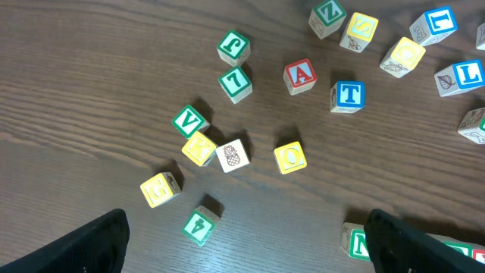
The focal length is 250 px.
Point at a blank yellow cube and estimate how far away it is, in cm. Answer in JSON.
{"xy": [161, 189], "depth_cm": 28.0}
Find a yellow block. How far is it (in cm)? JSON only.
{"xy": [408, 52], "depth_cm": 27.8}
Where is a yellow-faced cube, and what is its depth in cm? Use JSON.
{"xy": [289, 154], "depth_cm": 27.5}
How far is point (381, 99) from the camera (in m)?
0.304
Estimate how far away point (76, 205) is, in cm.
31.7
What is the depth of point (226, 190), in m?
0.305
